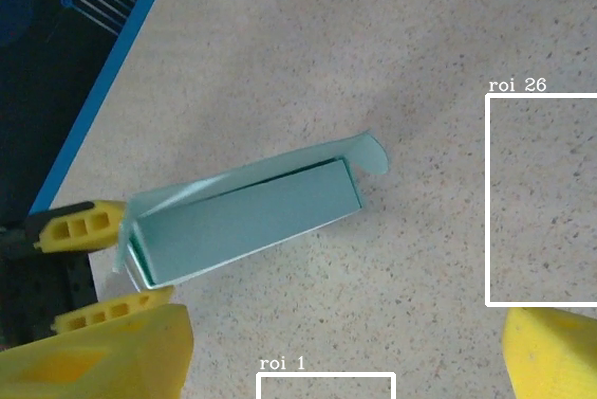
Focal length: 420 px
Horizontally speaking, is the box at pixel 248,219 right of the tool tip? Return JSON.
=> {"estimate": false}
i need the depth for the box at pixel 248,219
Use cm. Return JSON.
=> {"estimate_cm": 26.1}
